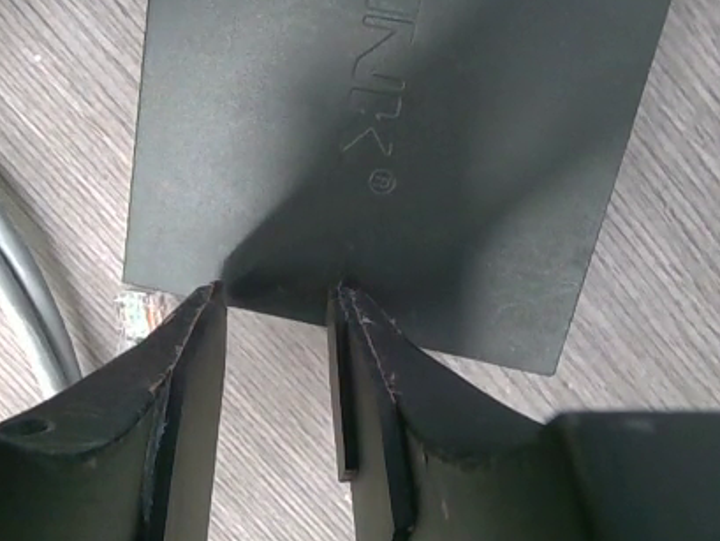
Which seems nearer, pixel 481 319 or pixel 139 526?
pixel 139 526

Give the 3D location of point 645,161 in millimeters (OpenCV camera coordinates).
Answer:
(65, -25, 164)

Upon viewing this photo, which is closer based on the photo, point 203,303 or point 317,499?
point 203,303

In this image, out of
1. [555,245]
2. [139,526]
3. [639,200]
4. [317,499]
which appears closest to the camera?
[139,526]

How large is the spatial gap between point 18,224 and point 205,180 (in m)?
0.07

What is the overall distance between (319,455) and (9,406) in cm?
9.5

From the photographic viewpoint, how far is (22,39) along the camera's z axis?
0.16 metres

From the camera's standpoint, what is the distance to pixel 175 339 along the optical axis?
10.9 centimetres

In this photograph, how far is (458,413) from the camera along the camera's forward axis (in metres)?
0.08

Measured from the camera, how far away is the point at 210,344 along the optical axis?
12.1 centimetres

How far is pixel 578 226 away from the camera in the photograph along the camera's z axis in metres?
0.14

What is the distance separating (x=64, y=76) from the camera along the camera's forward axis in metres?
0.17

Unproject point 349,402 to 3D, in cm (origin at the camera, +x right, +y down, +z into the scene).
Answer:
(-0.2, 2.3, 12.2)

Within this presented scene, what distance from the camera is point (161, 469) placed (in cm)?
7.9

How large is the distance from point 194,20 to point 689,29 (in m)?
0.11

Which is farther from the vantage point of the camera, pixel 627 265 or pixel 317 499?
pixel 317 499

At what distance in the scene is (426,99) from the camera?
136 millimetres

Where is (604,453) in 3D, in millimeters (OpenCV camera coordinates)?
(12, 9, 36)

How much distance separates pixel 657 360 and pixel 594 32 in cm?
8.9

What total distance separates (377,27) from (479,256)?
0.167ft

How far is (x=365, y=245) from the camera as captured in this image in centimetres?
14.8

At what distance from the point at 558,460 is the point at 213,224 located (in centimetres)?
12.0

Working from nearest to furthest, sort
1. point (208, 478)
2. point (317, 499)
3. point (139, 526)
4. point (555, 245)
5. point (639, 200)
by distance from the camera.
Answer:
point (139, 526)
point (208, 478)
point (555, 245)
point (639, 200)
point (317, 499)
